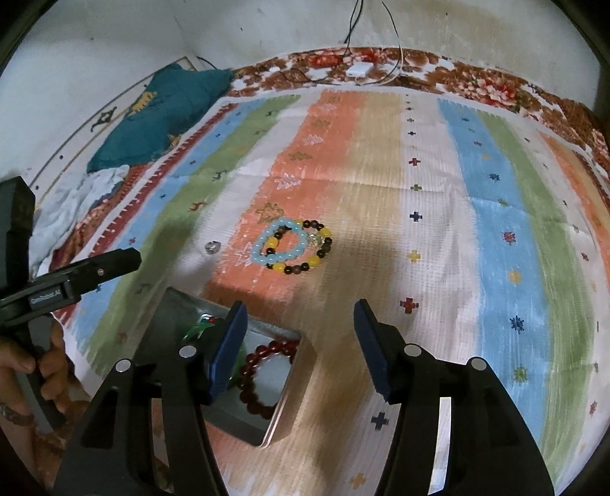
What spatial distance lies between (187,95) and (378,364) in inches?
36.67

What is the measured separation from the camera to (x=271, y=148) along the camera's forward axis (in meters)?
0.42

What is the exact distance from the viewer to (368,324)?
94 millimetres

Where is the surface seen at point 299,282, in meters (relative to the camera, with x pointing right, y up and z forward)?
(-0.005, -0.034, 0.249)

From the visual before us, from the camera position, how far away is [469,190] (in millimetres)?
268

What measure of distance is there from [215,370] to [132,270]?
0.432 ft

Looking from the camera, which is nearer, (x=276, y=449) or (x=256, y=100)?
(x=276, y=449)

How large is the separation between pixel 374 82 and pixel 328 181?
0.50 m

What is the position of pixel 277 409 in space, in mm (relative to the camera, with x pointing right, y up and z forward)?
(-17, -101, 122)

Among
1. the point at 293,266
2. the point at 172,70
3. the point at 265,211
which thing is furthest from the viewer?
the point at 172,70

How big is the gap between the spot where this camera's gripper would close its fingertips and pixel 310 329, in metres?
0.10

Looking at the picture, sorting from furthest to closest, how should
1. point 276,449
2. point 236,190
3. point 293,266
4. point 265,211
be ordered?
point 236,190 > point 265,211 > point 293,266 > point 276,449

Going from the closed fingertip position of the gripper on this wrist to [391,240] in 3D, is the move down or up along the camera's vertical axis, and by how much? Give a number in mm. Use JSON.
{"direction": "up", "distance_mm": 47}

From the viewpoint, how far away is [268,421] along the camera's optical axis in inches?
6.53

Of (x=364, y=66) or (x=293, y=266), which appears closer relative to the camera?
(x=293, y=266)

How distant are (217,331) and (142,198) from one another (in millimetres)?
507

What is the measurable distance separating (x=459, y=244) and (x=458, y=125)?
1.107 feet

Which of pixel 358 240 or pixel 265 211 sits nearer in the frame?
pixel 358 240

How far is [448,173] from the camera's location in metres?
0.30

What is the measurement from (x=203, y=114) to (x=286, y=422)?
2.766 feet

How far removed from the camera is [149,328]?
173 mm

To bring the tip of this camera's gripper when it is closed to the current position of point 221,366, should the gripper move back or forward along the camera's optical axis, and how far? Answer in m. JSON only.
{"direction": "back", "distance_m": 0.055}

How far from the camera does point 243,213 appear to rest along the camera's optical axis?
1.074ft

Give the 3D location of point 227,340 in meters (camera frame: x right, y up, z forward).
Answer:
(-0.030, -0.036, 0.085)

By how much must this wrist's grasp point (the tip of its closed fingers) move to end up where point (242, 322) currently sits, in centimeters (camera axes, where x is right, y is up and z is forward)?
(-3.0, 0.2, -2.5)

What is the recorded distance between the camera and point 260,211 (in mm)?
322

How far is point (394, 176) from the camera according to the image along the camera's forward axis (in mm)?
314
